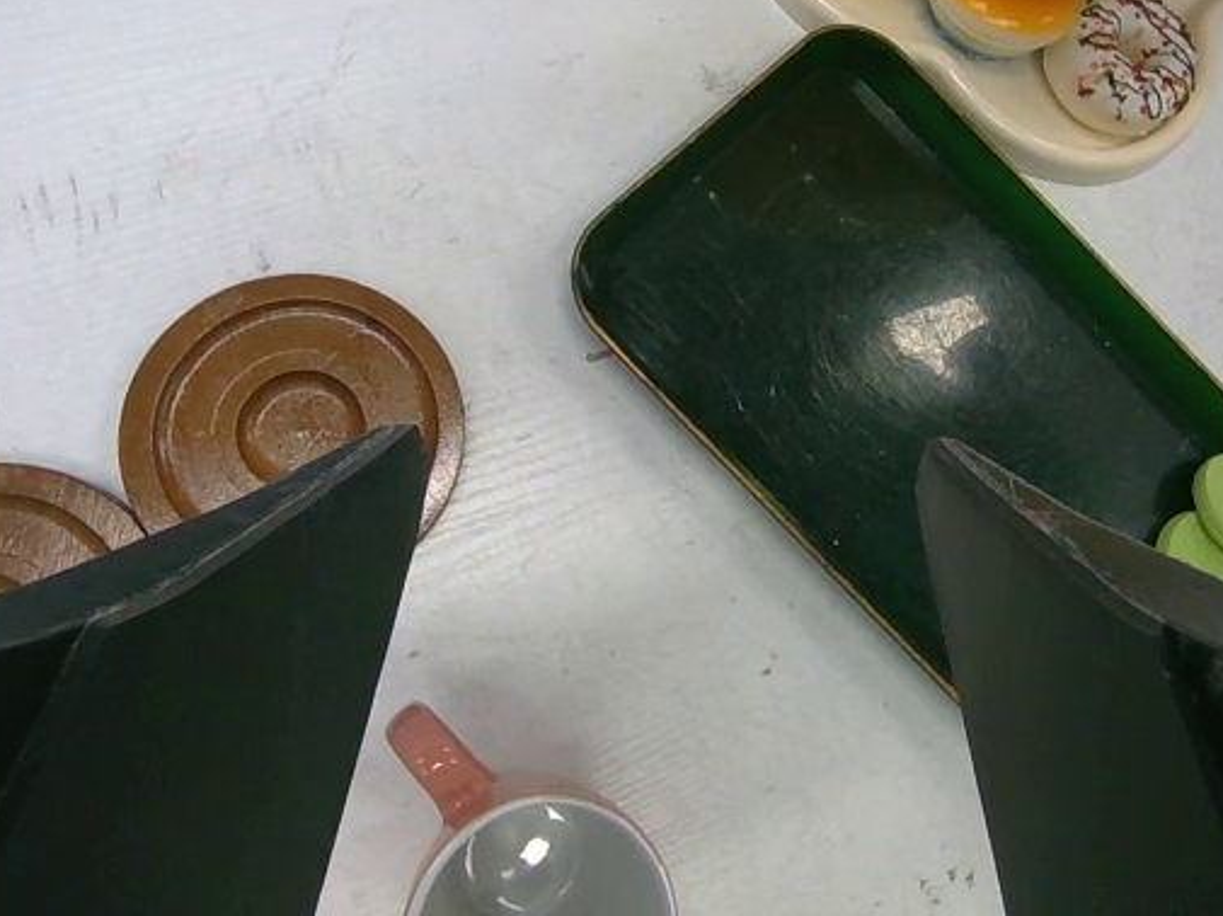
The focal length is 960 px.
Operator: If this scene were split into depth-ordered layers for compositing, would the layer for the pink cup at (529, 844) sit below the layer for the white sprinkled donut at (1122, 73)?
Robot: no
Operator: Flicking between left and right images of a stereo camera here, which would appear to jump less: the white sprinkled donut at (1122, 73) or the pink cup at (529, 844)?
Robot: the white sprinkled donut
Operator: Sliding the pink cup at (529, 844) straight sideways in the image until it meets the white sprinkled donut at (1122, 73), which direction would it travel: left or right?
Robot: right
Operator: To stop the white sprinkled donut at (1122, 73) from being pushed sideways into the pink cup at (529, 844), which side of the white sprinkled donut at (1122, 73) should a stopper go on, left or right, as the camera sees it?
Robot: left
